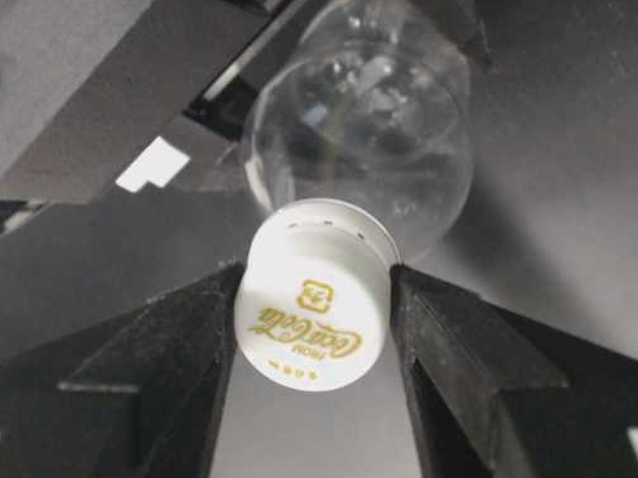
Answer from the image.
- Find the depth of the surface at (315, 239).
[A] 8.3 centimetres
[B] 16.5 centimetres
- B
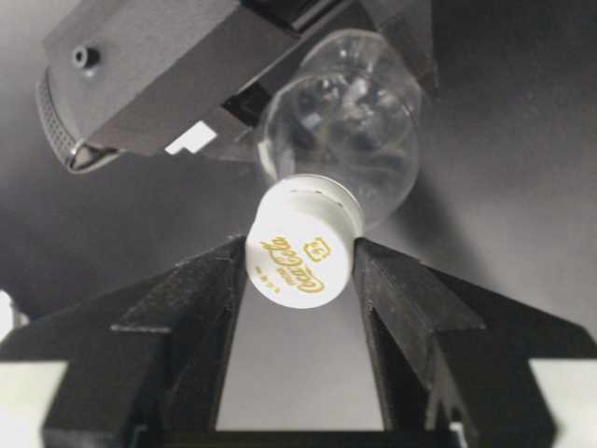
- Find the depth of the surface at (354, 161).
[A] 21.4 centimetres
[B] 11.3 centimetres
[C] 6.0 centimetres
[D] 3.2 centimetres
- A
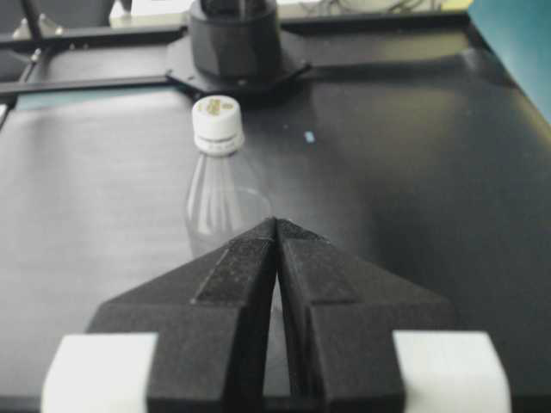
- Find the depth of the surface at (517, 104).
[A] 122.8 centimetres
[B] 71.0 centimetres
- B
